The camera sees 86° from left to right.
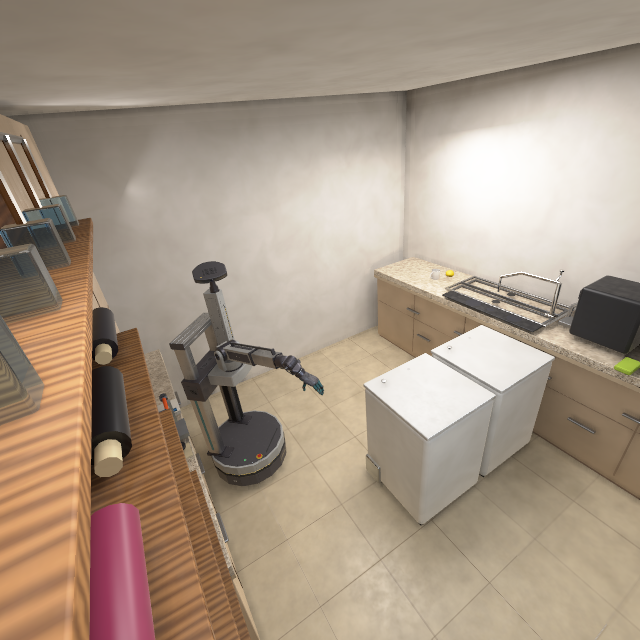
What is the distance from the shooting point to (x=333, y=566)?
2175 millimetres

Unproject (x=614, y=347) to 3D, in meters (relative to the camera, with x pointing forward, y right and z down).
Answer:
(2.276, 1.965, 0.183)

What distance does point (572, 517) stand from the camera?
2293 mm

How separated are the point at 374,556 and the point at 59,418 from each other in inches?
98.03

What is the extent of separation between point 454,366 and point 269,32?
218.4 centimetres

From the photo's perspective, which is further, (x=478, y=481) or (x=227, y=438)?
(x=227, y=438)

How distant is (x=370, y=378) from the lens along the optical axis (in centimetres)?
374.7

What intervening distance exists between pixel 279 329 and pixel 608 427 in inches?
116.99

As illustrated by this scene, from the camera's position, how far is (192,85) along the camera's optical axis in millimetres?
1823

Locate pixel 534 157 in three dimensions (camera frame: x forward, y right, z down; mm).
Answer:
(2755, 1732, -1312)

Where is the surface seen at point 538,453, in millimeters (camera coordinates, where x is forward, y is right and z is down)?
(2739, 1754, 1072)

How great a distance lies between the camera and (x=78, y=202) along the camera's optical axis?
2.541m

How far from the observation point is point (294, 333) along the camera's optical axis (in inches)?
158.84

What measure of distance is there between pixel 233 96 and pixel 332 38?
1608 mm

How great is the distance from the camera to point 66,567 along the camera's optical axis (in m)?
0.163

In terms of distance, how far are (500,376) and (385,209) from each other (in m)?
2.465

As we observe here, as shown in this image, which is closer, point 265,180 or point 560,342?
point 560,342

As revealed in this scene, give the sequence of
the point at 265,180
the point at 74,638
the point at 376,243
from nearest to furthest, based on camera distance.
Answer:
the point at 74,638 → the point at 265,180 → the point at 376,243

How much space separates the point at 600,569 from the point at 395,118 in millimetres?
4072

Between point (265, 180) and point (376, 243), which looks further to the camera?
point (376, 243)

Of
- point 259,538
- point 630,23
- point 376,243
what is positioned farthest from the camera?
point 376,243

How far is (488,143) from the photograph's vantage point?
119.52 inches

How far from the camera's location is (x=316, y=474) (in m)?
2.768
